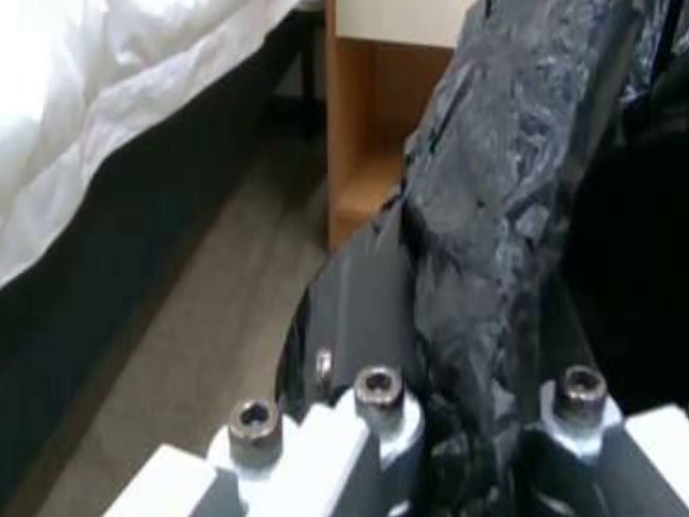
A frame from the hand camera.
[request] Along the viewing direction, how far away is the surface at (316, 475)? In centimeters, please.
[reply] Approximately 8.0 centimeters.
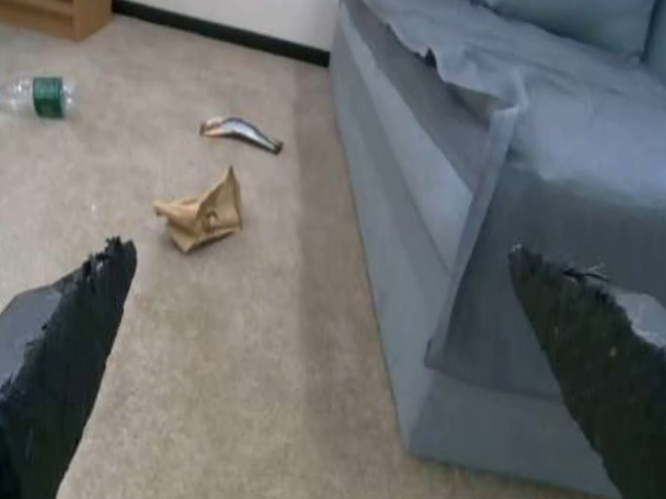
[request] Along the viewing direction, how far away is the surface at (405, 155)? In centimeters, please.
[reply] Approximately 64.7 centimeters.
